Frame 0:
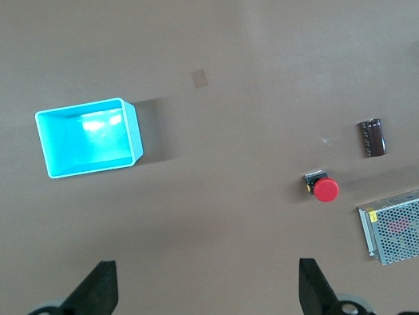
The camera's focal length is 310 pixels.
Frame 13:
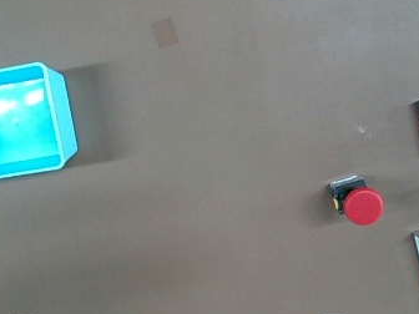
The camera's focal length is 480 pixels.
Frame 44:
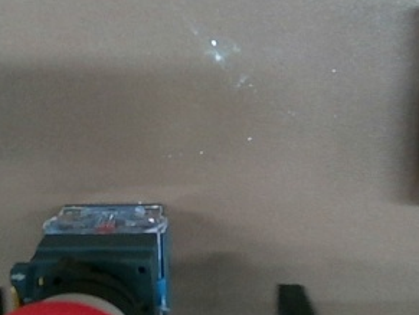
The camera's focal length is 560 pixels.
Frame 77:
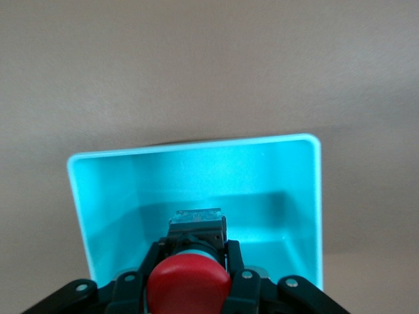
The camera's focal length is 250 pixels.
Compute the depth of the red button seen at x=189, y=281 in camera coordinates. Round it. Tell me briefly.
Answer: About 0.11 m.
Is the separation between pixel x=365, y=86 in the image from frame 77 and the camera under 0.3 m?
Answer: Yep
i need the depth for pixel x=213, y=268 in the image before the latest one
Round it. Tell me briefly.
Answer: Depth: 0.19 m.
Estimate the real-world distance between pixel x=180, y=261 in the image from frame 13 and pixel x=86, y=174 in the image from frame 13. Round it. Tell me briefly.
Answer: I'd say 0.15 m.
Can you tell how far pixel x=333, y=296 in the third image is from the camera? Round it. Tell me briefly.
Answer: About 0.19 m.
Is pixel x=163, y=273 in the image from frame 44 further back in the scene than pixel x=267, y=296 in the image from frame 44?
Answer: Nope
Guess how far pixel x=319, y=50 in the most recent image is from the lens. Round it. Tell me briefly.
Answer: It's 0.19 m away.
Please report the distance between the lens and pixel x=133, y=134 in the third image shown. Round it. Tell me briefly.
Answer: Looks like 0.18 m.
